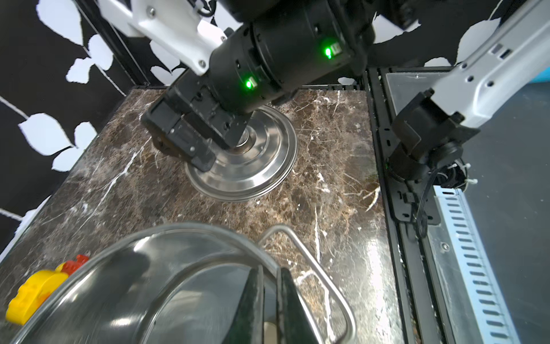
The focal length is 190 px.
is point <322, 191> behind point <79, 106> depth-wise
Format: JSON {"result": false}
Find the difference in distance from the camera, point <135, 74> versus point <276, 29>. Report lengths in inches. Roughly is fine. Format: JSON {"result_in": 21}
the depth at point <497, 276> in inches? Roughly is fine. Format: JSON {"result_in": 11}
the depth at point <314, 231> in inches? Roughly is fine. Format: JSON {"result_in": 13}
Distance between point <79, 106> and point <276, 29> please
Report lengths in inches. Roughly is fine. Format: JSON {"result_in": 26}
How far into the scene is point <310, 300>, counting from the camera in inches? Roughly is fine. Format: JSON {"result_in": 11}
